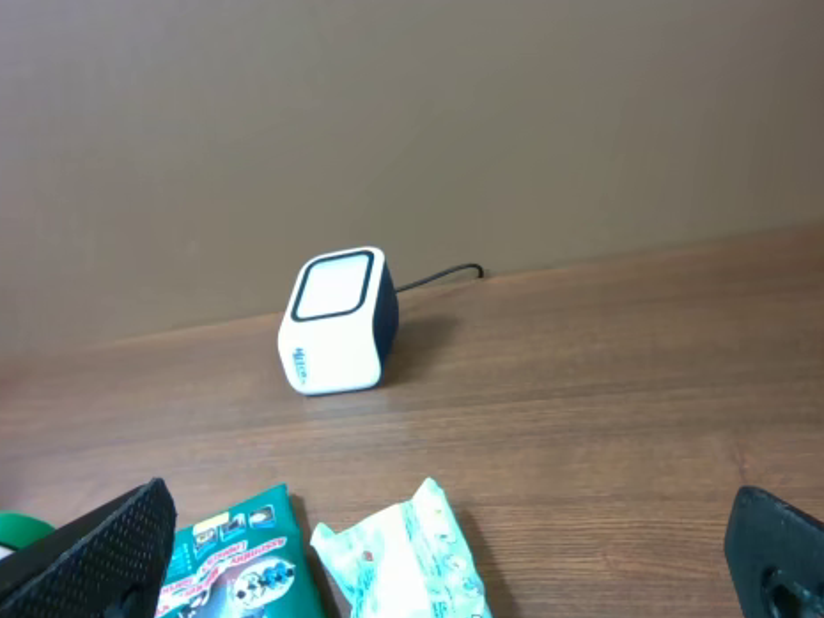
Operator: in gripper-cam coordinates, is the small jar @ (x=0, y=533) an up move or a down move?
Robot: down
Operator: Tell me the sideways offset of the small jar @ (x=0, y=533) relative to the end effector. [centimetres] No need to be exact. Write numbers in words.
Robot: twenty-seven centimetres left
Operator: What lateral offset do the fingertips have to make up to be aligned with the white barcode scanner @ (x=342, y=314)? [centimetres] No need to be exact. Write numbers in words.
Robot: nine centimetres left
